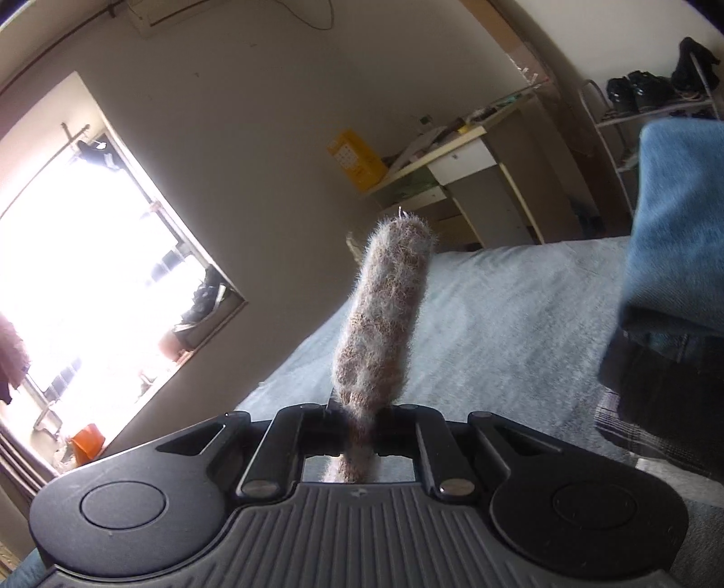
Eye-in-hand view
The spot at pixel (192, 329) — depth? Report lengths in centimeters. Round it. 147 cm.
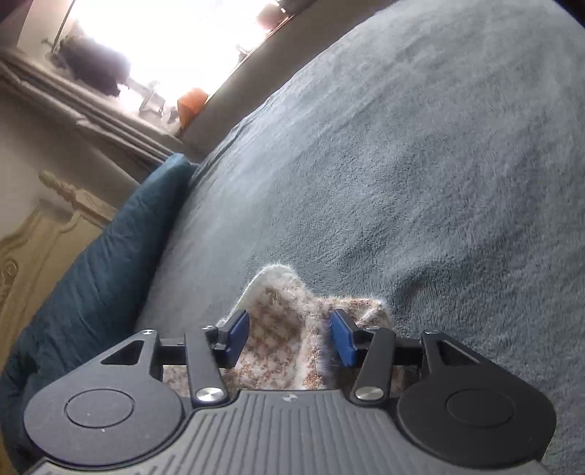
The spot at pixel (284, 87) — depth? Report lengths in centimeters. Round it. 74 cm.
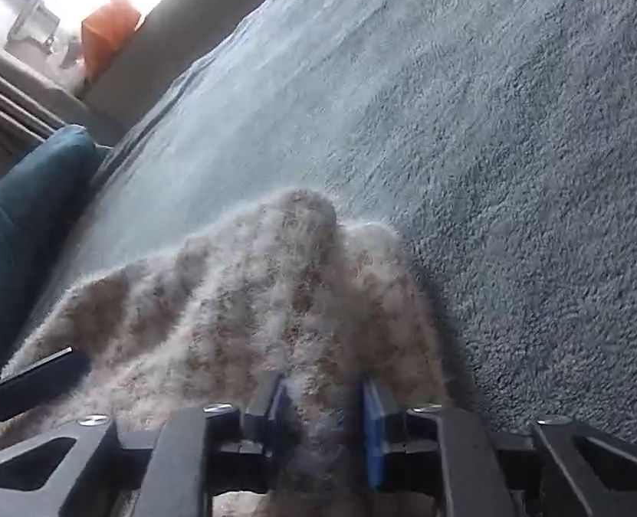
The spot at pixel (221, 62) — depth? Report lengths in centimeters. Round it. 82 cm.
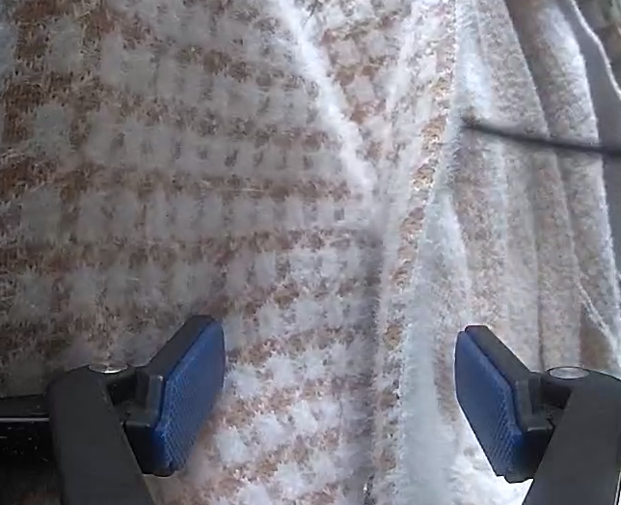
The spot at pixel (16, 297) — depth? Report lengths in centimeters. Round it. 12 cm.
